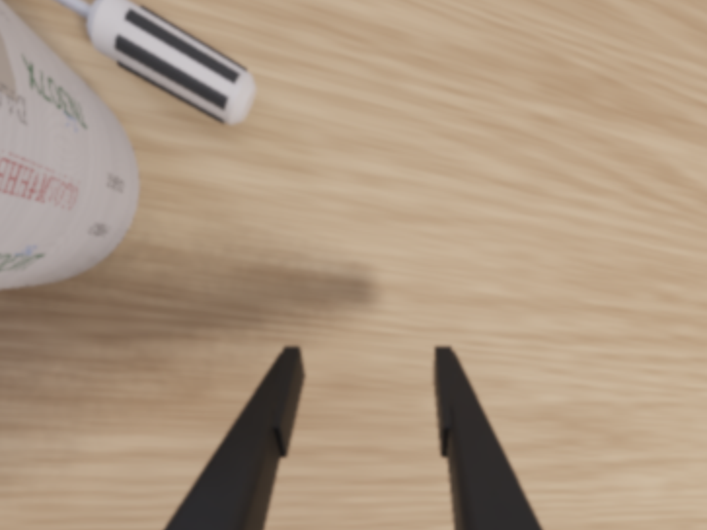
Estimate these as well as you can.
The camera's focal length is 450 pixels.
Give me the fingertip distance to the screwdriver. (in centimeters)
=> 12.2 cm
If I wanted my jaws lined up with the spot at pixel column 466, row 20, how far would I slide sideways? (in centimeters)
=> right: 3.9 cm
